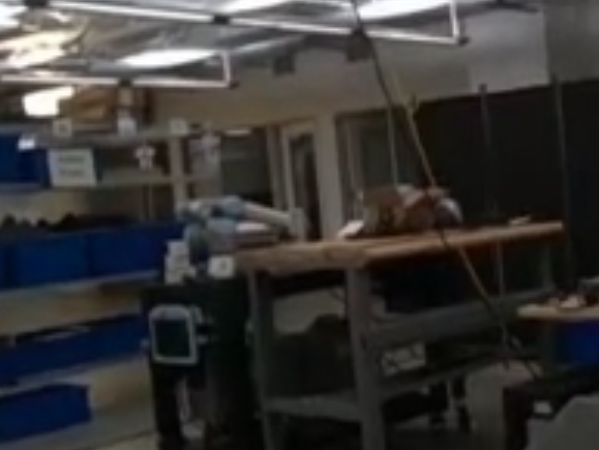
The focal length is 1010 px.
Which has the lower depth value, the spot at (x=218, y=386) or the spot at (x=100, y=283)? Reply in plain English.
The spot at (x=218, y=386), by the look of it.
Which has the lower depth value, the spot at (x=578, y=113) or the spot at (x=17, y=20)? Reply in plain English.
The spot at (x=578, y=113), by the look of it.
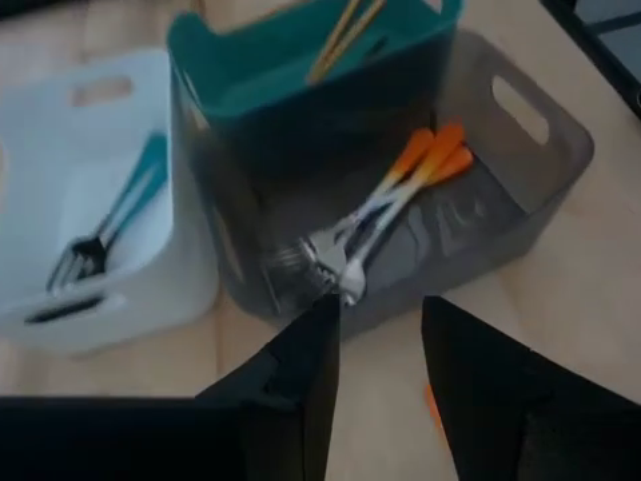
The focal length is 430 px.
Which has the lower depth value, the spot at (x=464, y=214) or the spot at (x=208, y=64)? Reply in plain English.
The spot at (x=464, y=214), by the look of it.
Which has the lower depth value, the spot at (x=321, y=358) or the spot at (x=251, y=64)? Reply in plain English.
The spot at (x=321, y=358), by the look of it.
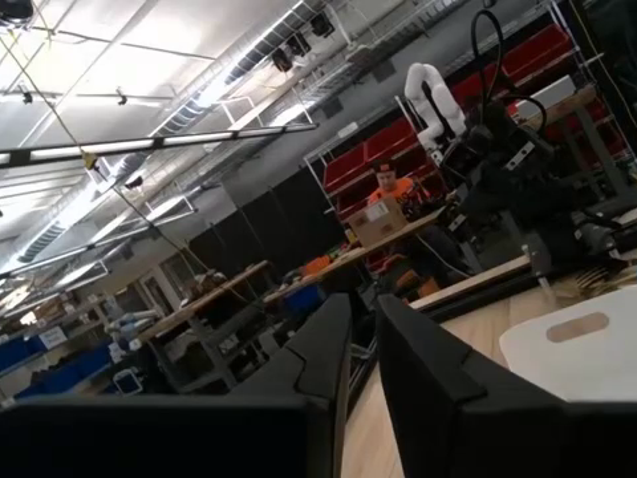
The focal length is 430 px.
Which has the lower depth value, the spot at (x=563, y=130) or the spot at (x=194, y=226)? Reply in plain English.
The spot at (x=563, y=130), by the look of it.
Which has the lower depth value, the spot at (x=343, y=157) or the spot at (x=183, y=197)? Reply in plain English.
The spot at (x=343, y=157), by the look of it.
